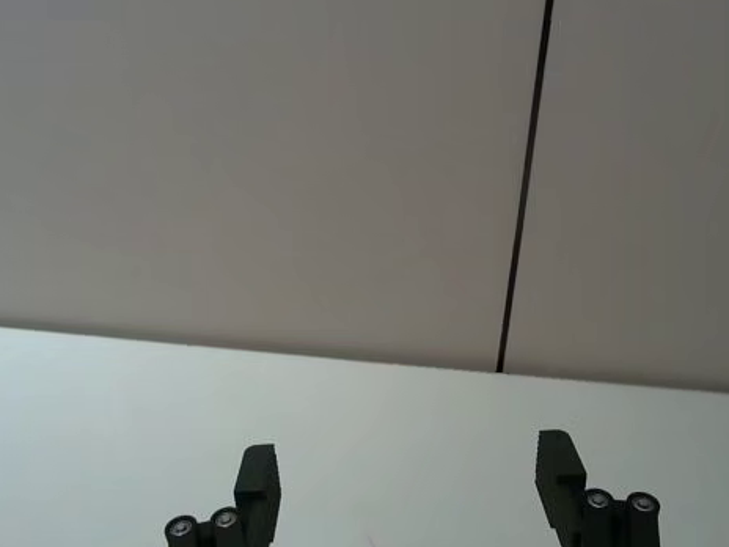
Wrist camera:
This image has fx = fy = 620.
Less than 780 millimetres from the camera: is that where the surface at (670, 277) is?
=> Yes
I'd like to know which is nearer the camera: the surface at (371, 324) or the surface at (520, 500).
=> The surface at (520, 500)
Quick one: the surface at (66, 527) nearer the lens than the surface at (690, 400)?
=> Yes
If you stretched a string from the surface at (670, 277) straight to the surface at (520, 500), how long would it be? Give it in millimeters. A rough figure will do.
=> 178 millimetres
Between the surface at (66, 527) and the surface at (651, 156), how far is it? Give it in millimeters. A rough figure will do.
=> 390 millimetres
What's the depth of the surface at (651, 156) in this frame? Give it in millimeters. A rough figure will do.
=> 368 millimetres
At what distance from the camera does the surface at (582, 409) appear? Give it in millimeters. A rough figure will do.
=> 406 millimetres
How far is the surface at (582, 409) to the surface at (690, 400)? Give it in millimeters. A rough figure will do.
=> 83 millimetres
